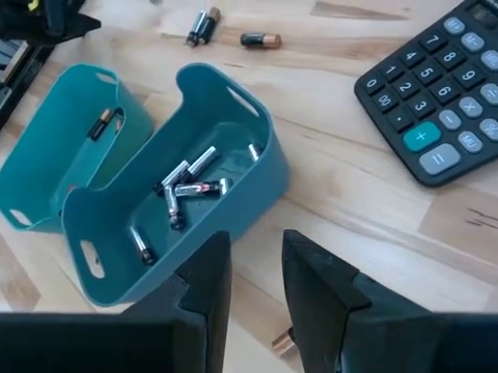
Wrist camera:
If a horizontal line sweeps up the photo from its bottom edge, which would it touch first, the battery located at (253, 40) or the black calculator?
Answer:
the black calculator
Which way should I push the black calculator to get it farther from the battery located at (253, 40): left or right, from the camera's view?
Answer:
right
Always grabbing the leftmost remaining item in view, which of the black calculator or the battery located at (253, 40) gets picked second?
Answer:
the black calculator
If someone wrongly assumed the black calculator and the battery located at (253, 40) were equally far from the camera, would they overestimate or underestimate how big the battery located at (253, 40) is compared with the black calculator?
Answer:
underestimate
